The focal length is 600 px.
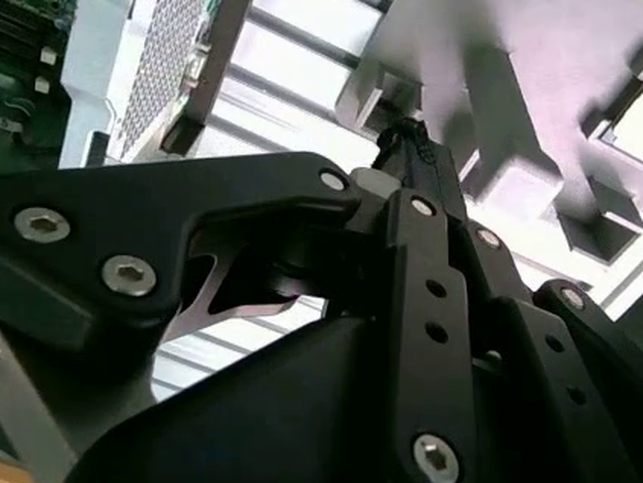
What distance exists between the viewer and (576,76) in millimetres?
347

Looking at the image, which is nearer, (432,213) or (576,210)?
(432,213)

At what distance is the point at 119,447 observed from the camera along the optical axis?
6.2 centimetres

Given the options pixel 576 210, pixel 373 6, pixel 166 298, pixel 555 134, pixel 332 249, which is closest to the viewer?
pixel 166 298

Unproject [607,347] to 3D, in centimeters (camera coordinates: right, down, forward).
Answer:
(5.2, 1.9, 10.7)

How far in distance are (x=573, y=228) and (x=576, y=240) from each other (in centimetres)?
1.5

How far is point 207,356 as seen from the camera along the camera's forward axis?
545 millimetres

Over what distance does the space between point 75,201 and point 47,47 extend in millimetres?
315

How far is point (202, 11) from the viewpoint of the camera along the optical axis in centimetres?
30.2

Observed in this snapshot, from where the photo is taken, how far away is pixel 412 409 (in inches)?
2.78

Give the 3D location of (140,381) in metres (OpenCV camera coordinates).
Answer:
(-0.023, 0.018, 0.080)

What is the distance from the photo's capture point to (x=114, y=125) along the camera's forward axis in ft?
0.775

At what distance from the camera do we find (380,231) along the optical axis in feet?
0.380

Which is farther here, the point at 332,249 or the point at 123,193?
the point at 332,249

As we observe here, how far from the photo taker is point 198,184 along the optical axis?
99 millimetres

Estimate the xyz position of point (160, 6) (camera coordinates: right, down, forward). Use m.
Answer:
(-0.060, -0.088, 0.224)

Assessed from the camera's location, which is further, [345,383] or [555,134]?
[555,134]

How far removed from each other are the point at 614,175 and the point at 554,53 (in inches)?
3.91

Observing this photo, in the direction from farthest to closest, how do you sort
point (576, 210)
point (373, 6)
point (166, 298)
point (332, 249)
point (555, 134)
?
1. point (576, 210)
2. point (555, 134)
3. point (373, 6)
4. point (332, 249)
5. point (166, 298)

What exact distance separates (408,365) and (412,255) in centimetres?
2.8

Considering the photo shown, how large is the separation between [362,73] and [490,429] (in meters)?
0.309

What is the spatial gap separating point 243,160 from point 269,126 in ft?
0.977

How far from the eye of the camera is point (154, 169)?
9.7 cm
